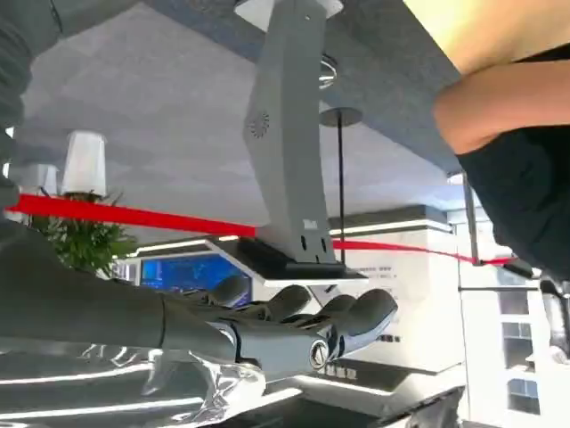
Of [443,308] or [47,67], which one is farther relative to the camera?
[443,308]

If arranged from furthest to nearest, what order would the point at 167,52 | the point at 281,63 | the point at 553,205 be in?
the point at 167,52, the point at 281,63, the point at 553,205

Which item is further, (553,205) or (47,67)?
(47,67)

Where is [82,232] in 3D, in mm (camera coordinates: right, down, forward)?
(-1377, 124, 2577)

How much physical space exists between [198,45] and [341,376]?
17.862 feet

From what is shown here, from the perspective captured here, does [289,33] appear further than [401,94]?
No

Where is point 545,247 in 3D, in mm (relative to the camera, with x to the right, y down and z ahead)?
(485, 62, 721)

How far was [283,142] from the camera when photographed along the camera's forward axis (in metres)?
1.27

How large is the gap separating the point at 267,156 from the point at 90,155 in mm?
1958

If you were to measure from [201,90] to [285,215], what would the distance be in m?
1.32

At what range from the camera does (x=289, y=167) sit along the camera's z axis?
1274 millimetres

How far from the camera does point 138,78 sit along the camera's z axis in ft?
6.76

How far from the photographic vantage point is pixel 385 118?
102.96 inches

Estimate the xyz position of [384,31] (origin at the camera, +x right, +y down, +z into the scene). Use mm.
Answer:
(435, -801, 1699)

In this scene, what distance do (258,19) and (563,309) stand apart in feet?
5.97

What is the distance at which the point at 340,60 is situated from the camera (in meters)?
1.90

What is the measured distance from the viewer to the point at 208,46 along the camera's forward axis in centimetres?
179.2

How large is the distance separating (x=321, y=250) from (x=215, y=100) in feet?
4.74

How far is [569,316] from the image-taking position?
5.574 feet

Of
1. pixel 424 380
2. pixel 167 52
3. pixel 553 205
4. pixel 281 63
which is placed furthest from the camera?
pixel 424 380

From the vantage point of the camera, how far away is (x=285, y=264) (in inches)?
45.04

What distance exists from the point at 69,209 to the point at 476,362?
623.0 centimetres

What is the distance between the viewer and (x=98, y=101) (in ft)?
7.51
